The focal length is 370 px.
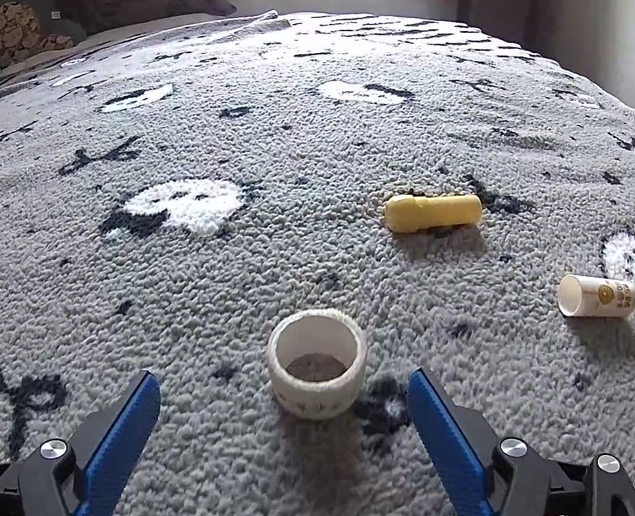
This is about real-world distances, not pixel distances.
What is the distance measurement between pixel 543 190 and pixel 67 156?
0.406 meters

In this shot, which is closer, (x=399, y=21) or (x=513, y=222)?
(x=513, y=222)

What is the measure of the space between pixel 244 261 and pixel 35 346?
11.7 cm

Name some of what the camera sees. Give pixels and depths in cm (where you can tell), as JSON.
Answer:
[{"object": "grey patterned blanket", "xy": [226, 489], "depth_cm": 10.3}, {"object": "white tape ring", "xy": [316, 363]}]

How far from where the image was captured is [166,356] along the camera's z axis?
0.141 meters

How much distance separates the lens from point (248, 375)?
0.138 meters

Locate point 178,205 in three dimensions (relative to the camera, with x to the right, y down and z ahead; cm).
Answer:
(-8.5, -3.3, 21.4)

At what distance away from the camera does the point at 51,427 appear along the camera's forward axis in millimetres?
110

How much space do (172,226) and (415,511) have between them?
0.185 m

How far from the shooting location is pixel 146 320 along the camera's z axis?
15.4 centimetres

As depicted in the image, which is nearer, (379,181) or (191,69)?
(379,181)

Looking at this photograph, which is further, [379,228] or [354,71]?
[354,71]

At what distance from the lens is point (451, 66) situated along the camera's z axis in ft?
1.498

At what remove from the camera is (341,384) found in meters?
0.111

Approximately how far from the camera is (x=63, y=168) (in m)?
0.263

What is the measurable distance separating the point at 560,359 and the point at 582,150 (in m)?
0.286

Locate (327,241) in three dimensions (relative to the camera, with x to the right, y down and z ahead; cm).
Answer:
(0.5, -0.9, 19.1)

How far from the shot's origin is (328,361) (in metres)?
0.138
